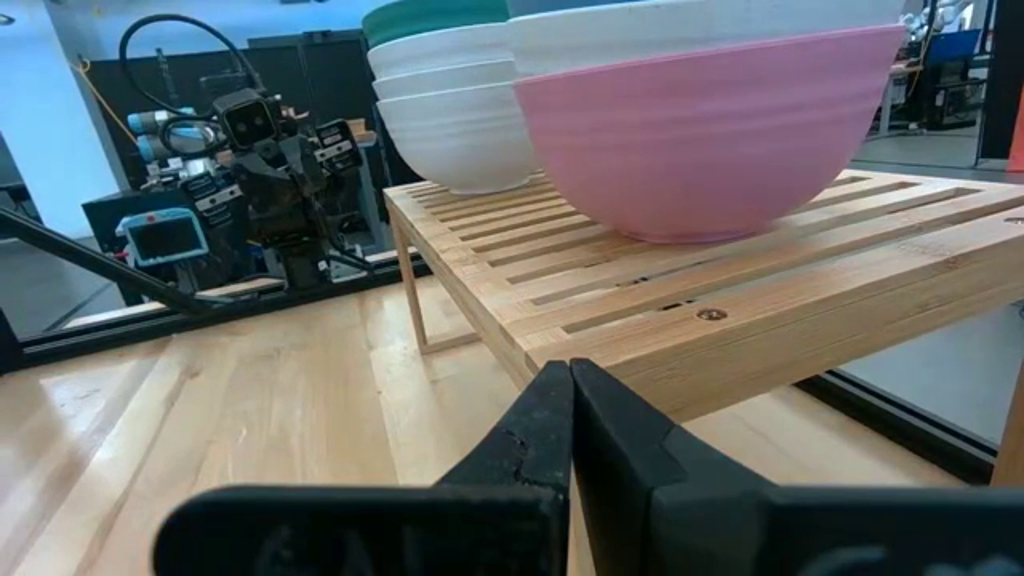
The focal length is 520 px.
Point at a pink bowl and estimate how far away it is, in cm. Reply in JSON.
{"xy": [695, 141], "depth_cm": 17.3}
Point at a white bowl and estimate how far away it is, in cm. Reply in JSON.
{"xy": [592, 37], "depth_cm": 17.5}
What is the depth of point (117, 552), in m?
0.322
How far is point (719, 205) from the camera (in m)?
0.187
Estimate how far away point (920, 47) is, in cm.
520.2
